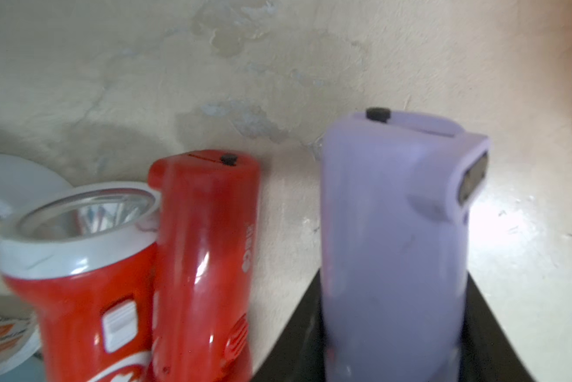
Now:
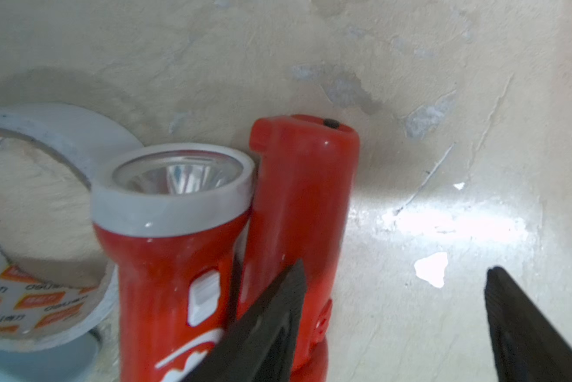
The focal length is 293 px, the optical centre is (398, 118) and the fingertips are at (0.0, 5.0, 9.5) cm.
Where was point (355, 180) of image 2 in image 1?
[264, 207]
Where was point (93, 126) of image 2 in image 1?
[22, 173]
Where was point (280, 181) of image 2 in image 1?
[178, 218]
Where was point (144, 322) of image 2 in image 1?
[63, 353]
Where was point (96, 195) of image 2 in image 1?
[0, 247]
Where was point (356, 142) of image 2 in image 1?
[254, 175]
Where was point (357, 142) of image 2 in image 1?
[256, 174]
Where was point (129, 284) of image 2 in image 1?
[45, 321]
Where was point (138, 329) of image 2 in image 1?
[57, 359]
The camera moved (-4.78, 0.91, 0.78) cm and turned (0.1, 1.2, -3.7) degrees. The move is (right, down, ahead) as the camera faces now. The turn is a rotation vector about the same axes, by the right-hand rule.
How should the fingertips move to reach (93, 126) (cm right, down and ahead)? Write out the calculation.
Match in image 1: (22, 173)
Lens distortion: small
Without the rotation = (22, 173) rotated by (-0.1, -1.2, 3.7) degrees = (2, 150)
Shift in x = 2 − 93 = -91 px
Pixels from centre = 2 − 398 = -396 px
Depth = (focal length × move right − pixels from centre × move ahead) ÷ shift = (293 × (-4.78) − (-396) × 0.78) ÷ (-91) = (-1400.54 − (-308.88)) ÷ (-91) = -1091.66 ÷ (-91) = 12.0 cm
Right of the camera = (x − centre x) × depth ÷ focal length = (93 − 398) × 12.0 ÷ 293 = -12.5 cm
Down from the camera = (y − centre y) × depth ÷ focal length = (126 − 118) × 12.0 ÷ 293 = 0.3 cm
Offset = (right, down, depth) − fingertips = (-12.5, 0.3, 12.0) − (0.0, 5.0, 9.5) = (-12.5, -4.7, 2.5) cm
Between the fingers? no
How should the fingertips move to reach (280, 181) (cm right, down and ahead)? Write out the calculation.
Match in image 1: (178, 218)
Lens distortion: small
Without the rotation = (178, 218) rotated by (-0.1, -1.2, 3.7) degrees = (162, 205)
Shift in x = 162 − 280 = -118 px
Pixels from centre = 162 − 398 = -236 px
Depth = (focal length × move right − pixels from centre × move ahead) ÷ shift = (293 × (-4.78) − (-236) × 0.78) ÷ (-118) = (-1400.54 − (-184.08)) ÷ (-118) = -1216.46 ÷ (-118) = 10.3 cm
Right of the camera = (x − centre x) × depth ÷ focal length = (280 − 398) × 10.3 ÷ 293 = -4.1 cm
Down from the camera = (y − centre y) × depth ÷ focal length = (181 − 118) × 10.3 ÷ 293 = 2.2 cm
Offset = (right, down, depth) − fingertips = (-4.1, 2.2, 10.3) − (0.0, 5.0, 9.5) = (-4.1, -2.8, 0.8) cm
Between the fingers? no
